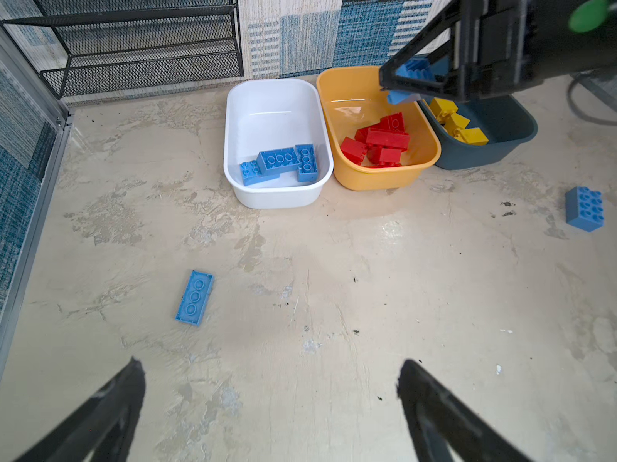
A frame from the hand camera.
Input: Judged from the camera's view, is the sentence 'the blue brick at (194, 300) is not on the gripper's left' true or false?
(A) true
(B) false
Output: (B) false
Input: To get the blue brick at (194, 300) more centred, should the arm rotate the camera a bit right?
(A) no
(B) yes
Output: (A) no
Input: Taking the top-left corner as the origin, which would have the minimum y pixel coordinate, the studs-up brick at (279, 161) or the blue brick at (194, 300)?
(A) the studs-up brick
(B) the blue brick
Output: (A) the studs-up brick
